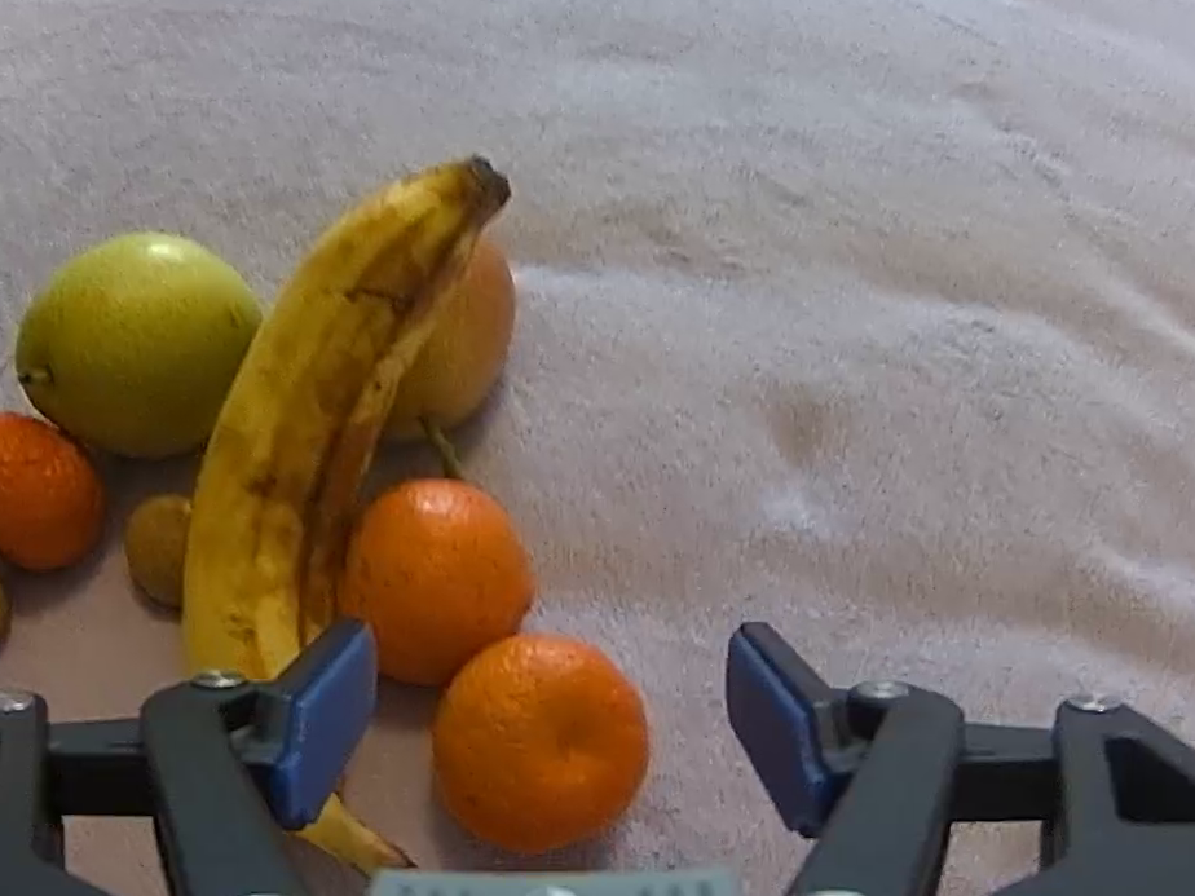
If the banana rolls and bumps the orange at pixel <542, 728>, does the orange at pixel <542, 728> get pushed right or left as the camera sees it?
Right

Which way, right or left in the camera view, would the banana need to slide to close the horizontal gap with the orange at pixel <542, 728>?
Right

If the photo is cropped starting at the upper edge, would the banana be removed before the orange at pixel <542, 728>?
Yes

